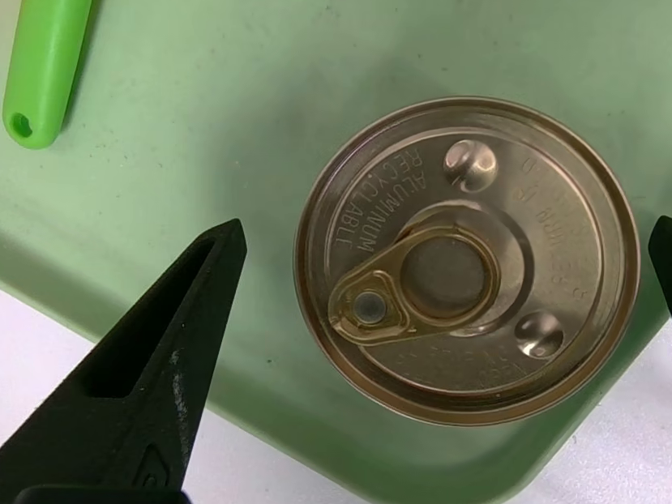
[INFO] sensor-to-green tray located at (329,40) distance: 13.5 cm
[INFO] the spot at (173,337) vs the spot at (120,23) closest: The spot at (173,337)
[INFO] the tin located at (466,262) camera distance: 10.4 cm
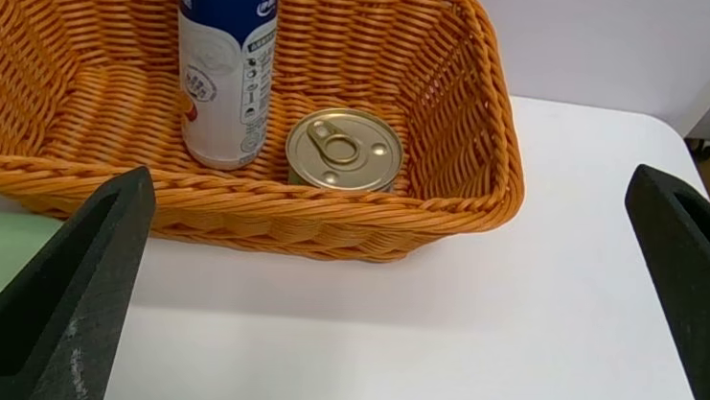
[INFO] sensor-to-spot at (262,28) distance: 30.7 cm
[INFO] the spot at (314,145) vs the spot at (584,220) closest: The spot at (314,145)
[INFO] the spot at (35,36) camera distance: 37.1 cm
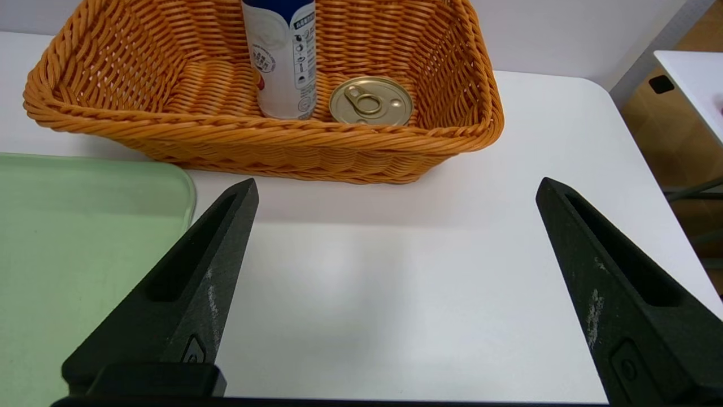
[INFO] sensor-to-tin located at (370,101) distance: 30.1 cm
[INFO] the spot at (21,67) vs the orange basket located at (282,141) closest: The orange basket located at (282,141)
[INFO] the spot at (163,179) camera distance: 29.3 cm
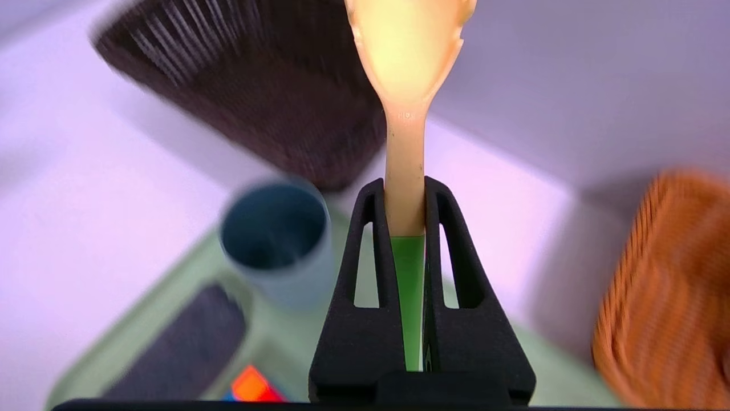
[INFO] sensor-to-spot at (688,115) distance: 28.1 cm
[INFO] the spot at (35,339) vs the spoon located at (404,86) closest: The spoon located at (404,86)
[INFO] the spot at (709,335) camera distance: 30.1 cm
